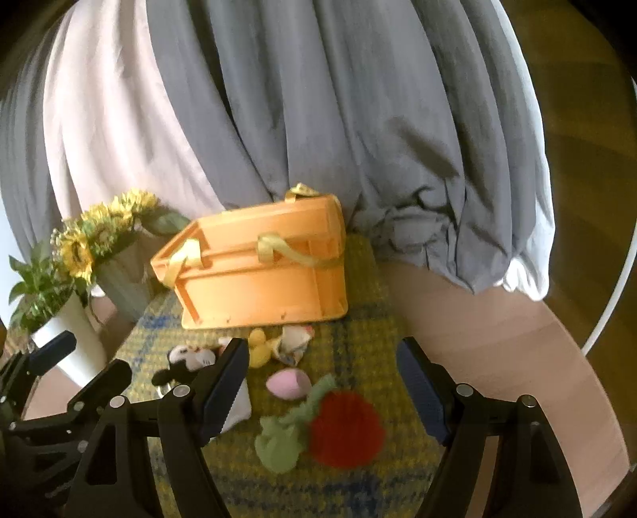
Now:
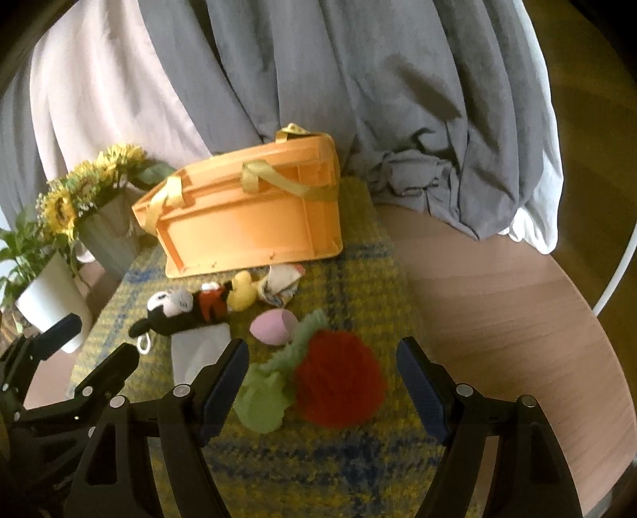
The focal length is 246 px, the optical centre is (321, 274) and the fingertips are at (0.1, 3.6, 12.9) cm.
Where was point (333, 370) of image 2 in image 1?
[339, 420]
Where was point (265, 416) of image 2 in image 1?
[283, 459]
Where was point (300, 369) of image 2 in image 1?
[313, 423]
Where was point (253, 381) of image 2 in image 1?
[274, 431]
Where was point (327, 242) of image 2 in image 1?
[333, 304]
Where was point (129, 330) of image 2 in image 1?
[151, 378]
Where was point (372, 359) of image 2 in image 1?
[373, 412]
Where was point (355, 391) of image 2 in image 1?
[358, 438]
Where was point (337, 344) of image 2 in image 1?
[343, 399]
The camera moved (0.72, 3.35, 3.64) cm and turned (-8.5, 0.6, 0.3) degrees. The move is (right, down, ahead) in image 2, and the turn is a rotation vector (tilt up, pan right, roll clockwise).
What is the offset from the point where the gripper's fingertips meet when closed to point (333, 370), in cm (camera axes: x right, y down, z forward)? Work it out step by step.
Match in image 1: (339, 420)
Lens distortion: too large to triangulate
Depth by eye ≈ 16.2 cm
Right of the camera ≈ 0.8 cm
Down from the camera ≈ 6.7 cm
From the fingertips = (right, down, depth) - fingertips = (0.8, 6.7, 16.2) - (0.1, 3.6, 12.9) = (0.7, 3.1, 3.3) cm
Between the fingers? no
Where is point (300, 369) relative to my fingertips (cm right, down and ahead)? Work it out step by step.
Match in image 1: (313, 423)
Lens distortion: large, but it has little effect on this depth
Corrected for the turn = (313, 423) rotated by (8.5, -0.6, -0.3) degrees = (312, 377)
Disparity in x = 312 - 300 = 12 px
Pixels from centre = 312 - 321 = -9 px
Depth = (focal length · move right - pixels from centre · move ahead) / disparity = (246 · 0.72 - (-9) · 3.64) / 12 = (177.12 - (-32.76)) / 12 = 209.88 / 12 = 17.5 cm
Right of the camera ≈ -1.6 cm
Down from the camera ≈ 7.1 cm
From the fingertips = (right, down, depth) - fingertips = (-1.6, 7.1, 17.5) - (0.1, 3.6, 12.9) = (-1.7, 3.5, 4.6) cm
Between the fingers? no
